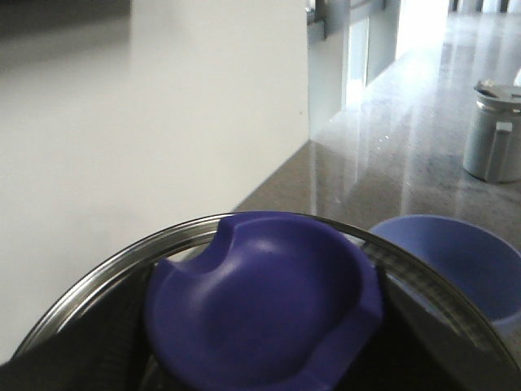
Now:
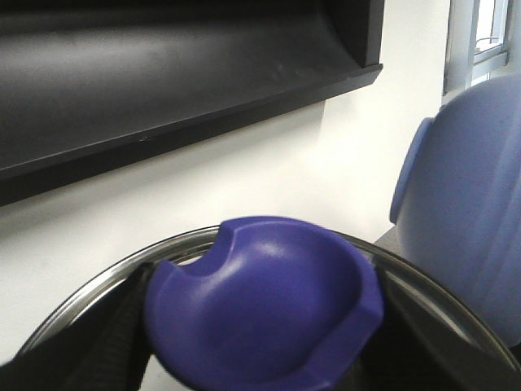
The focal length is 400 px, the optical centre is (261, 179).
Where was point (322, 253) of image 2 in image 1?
moved
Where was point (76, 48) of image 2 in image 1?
out of view
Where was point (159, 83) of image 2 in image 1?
out of view
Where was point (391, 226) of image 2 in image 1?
[261, 181]
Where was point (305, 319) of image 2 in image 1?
moved
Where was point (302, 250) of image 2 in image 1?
moved
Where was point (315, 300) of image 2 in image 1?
moved
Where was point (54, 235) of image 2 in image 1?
out of view
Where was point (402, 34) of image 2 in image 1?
out of view
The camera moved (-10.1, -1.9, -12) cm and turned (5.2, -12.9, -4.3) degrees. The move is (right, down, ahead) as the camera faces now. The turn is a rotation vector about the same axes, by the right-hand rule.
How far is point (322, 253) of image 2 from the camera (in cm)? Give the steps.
In image 1: it moved, so can't triangulate
Depth ≈ 11.0 cm
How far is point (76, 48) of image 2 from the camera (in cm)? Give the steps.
In image 1: out of view, so can't triangulate
Depth ≈ 26.2 cm
